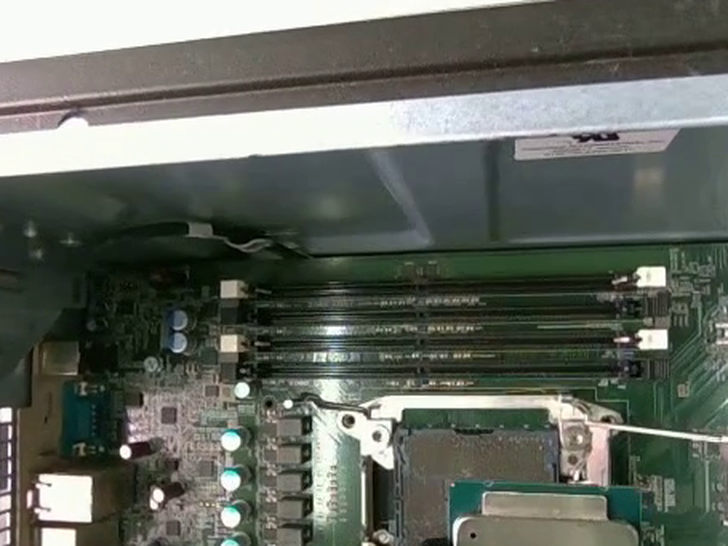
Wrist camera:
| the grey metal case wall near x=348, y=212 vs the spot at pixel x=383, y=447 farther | the spot at pixel x=383, y=447 |
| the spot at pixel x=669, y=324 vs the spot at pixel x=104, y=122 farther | the spot at pixel x=669, y=324 |
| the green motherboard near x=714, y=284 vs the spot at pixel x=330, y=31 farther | the green motherboard near x=714, y=284 |
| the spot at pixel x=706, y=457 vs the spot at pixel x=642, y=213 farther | the spot at pixel x=706, y=457 |
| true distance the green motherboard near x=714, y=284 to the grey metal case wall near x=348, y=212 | 131mm |
